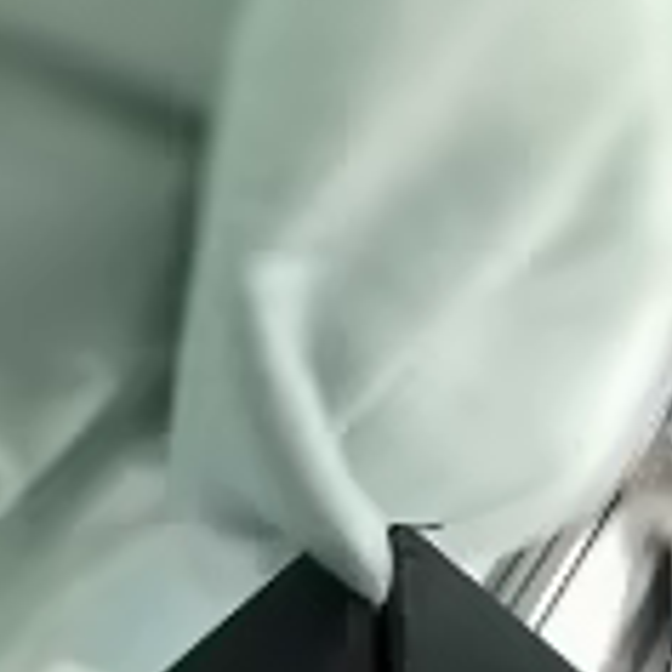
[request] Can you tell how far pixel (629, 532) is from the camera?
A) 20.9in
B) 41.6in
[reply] A)
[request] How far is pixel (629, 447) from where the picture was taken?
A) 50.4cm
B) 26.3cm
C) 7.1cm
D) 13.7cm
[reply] A)
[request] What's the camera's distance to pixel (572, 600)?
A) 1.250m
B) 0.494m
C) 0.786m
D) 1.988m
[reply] B)
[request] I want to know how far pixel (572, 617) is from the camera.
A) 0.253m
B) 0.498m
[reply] B)
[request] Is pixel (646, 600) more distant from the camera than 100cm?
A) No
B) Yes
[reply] A)
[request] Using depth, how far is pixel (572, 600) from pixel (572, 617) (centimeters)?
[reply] 0.8cm
